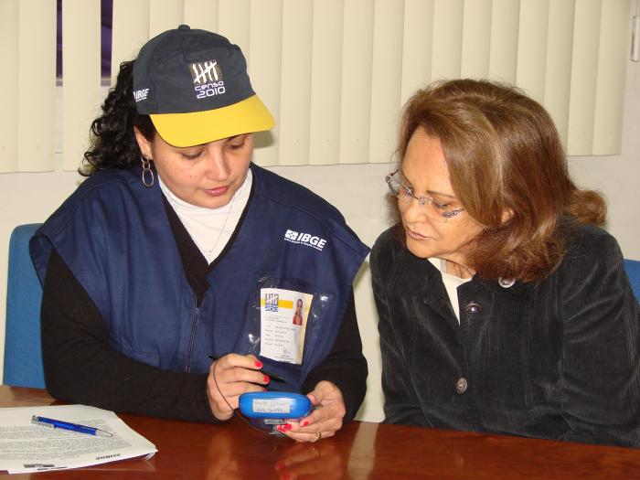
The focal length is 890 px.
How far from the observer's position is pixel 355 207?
3178 millimetres

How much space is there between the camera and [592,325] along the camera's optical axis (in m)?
2.00

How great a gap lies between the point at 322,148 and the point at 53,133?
88cm

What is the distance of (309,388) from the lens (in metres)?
2.09

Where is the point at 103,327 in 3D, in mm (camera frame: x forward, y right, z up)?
(2074, -504, -205)

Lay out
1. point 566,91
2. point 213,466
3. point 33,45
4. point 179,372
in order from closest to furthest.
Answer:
1. point 213,466
2. point 179,372
3. point 33,45
4. point 566,91

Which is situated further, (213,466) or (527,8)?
(527,8)

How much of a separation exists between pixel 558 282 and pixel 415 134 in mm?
477

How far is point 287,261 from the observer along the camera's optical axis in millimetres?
2211

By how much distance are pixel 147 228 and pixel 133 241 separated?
5cm

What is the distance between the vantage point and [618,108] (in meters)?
3.27

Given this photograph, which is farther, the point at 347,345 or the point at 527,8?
the point at 527,8

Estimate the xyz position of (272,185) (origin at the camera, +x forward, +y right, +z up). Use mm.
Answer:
(2299, -124, 142)

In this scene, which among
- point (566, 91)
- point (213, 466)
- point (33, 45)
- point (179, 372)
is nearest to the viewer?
point (213, 466)

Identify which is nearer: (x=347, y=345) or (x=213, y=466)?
(x=213, y=466)

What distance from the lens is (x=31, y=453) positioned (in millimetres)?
1600

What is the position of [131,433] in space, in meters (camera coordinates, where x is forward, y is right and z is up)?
(1.72, -0.37, -0.37)

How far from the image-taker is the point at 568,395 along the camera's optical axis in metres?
2.04

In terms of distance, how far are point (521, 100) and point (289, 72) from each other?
109cm

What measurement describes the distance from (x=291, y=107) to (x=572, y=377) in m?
1.39

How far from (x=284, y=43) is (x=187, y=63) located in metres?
0.99

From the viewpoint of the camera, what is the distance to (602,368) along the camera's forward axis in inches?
77.6

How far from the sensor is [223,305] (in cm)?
213
